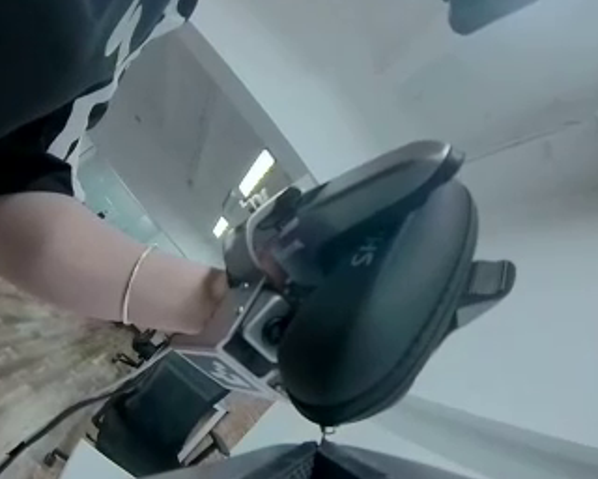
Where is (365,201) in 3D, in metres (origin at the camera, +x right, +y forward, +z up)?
(0.029, 0.126, 0.018)

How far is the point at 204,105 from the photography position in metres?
3.076

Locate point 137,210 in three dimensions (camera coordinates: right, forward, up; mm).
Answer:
(-3156, 5279, 658)

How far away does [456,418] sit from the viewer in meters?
0.900

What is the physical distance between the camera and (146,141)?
428.1cm

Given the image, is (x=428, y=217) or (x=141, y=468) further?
(x=141, y=468)

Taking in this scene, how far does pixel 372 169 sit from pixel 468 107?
91.38 inches

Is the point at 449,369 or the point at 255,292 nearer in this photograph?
the point at 255,292

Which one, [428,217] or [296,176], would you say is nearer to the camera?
[428,217]

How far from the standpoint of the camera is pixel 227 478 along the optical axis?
62 mm

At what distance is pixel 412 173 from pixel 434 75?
235.3cm

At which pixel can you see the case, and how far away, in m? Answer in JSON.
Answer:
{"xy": [376, 285], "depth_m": 0.106}

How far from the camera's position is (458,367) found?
40.94 inches

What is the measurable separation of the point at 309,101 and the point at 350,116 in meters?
0.321

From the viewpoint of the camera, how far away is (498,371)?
0.881 metres

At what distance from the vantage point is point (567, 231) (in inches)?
49.02

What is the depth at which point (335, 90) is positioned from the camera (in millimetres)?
1946

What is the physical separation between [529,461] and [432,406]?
0.472m
